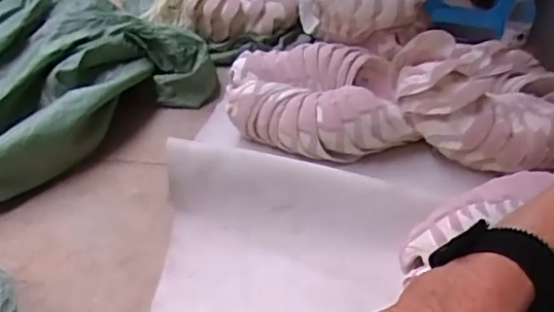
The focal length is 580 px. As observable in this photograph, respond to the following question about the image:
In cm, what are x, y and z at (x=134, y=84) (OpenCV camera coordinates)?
(-34.5, -17.2, 141.4)

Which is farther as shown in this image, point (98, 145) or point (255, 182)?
point (98, 145)

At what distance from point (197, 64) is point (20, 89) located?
426 mm

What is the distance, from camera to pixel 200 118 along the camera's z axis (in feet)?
4.845

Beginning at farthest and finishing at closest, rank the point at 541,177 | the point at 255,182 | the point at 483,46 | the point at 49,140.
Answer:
the point at 483,46, the point at 49,140, the point at 255,182, the point at 541,177

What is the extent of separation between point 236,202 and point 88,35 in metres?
0.669

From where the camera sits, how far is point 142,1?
215.4 cm

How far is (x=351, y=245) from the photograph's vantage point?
0.981 meters

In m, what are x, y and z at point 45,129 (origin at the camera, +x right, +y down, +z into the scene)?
(-0.464, -0.054, 1.178)

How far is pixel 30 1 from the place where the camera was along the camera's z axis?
1438 mm

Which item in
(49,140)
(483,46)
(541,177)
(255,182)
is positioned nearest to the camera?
(541,177)

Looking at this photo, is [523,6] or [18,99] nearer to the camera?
[18,99]

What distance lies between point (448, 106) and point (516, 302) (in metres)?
0.987

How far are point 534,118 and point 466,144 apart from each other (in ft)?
0.492

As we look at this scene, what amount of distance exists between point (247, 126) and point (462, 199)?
1.688ft

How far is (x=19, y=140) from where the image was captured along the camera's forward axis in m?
1.122

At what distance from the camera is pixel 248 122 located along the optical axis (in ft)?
4.127

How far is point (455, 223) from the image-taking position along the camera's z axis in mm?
892

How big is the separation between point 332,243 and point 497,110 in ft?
1.537

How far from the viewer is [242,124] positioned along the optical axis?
1.280 m

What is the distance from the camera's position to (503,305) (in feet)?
0.771

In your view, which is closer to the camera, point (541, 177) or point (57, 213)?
point (541, 177)

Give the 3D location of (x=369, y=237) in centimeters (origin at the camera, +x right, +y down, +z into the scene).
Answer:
(15.9, 14.0, 99.3)
